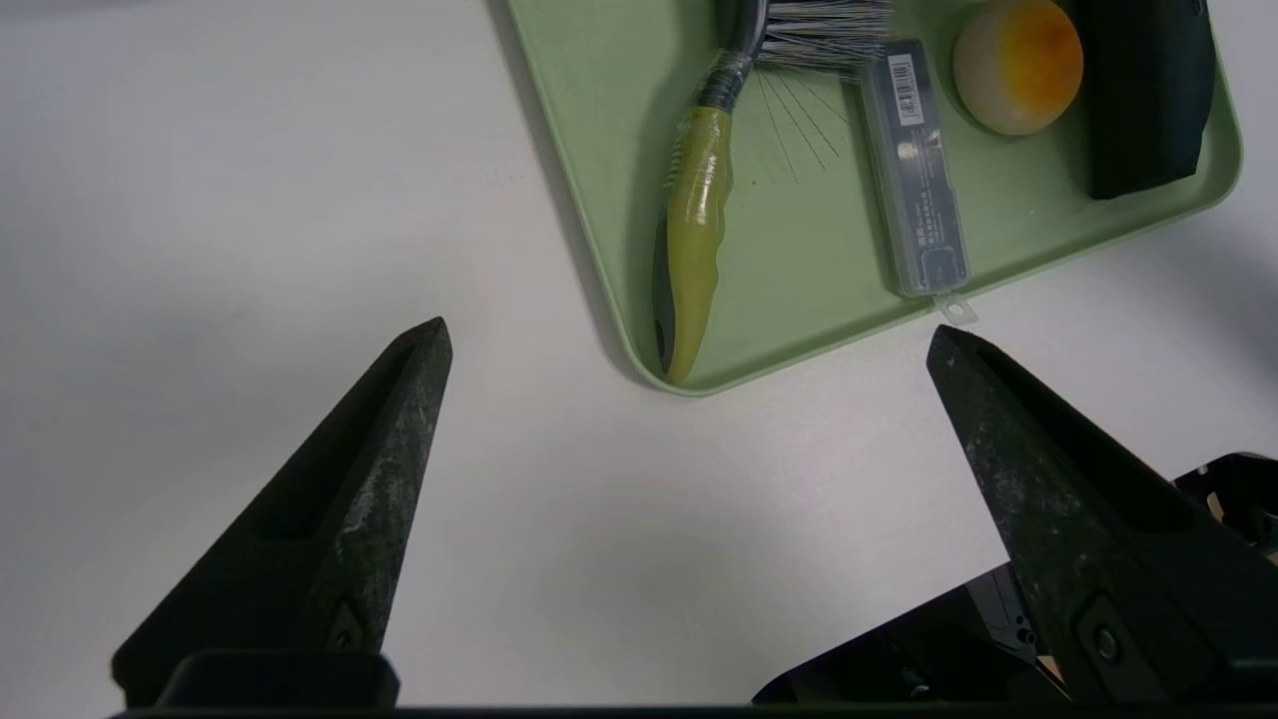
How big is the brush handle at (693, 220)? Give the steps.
Physical span ~ 11.6 cm
Opposite edges: (670, 380), (710, 107)
Apparent span = sqrt((710 - 670)**2 + (380 - 107)**2) = 276 px
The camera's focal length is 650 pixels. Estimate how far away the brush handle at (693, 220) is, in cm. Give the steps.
Distance = focal length * physical span / apparent span = 650 * 11.6 / 276 = 27.3 cm
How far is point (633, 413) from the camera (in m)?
0.296
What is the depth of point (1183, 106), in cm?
32.3
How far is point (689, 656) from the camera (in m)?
0.300
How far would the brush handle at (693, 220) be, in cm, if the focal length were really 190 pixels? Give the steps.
Distance = focal length * physical span / apparent span = 190 * 11.6 / 276 = 8.0 cm
